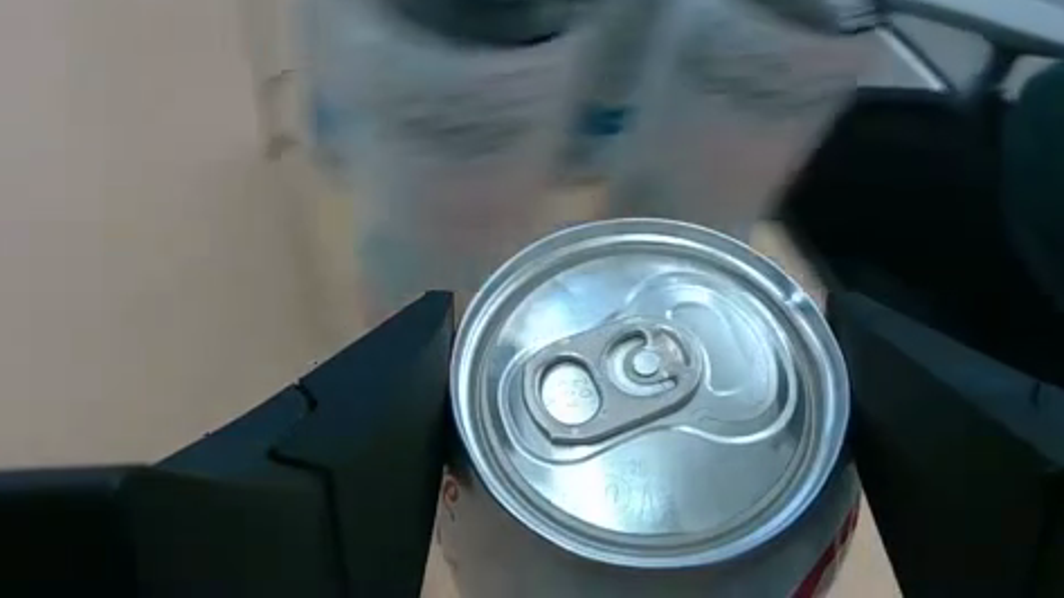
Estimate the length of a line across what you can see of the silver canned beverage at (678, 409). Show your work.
Real size ≈ 5.0 cm
Edges: (453, 409), (846, 409)
Size in pixels = 846 − 453 = 393 px
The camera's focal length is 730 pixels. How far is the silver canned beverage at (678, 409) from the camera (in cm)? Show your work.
Depth = focal length × real size / size in pixels = 730 × 5.0 / 393 = 9.3 cm
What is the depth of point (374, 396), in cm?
7.3
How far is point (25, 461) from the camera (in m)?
0.28
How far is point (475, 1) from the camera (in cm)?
15.9
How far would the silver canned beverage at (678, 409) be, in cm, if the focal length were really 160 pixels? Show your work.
Depth = focal length × real size / size in pixels = 160 × 5.0 / 393 = 2.0 cm
